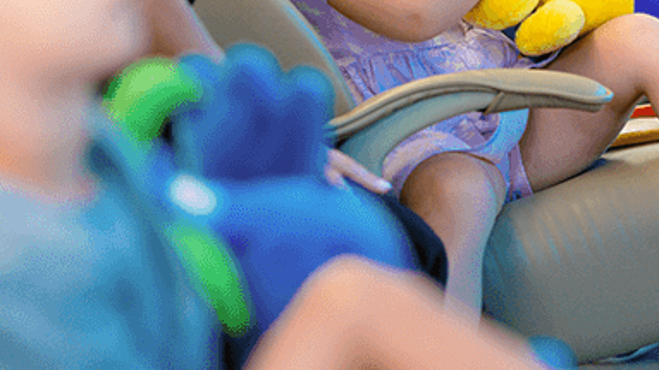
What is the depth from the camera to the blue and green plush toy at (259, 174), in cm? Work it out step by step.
Edge pixels: (137, 61), (271, 325)
True size across the line of sight ≈ 24.9 cm
Size in the image = √((271 - 137)² + (325 - 61)²) = 296 px
Focal length ≈ 2980 px
Depth = focal length × true size / size in the image = 2980 × 24.9 / 296 = 250.7 cm
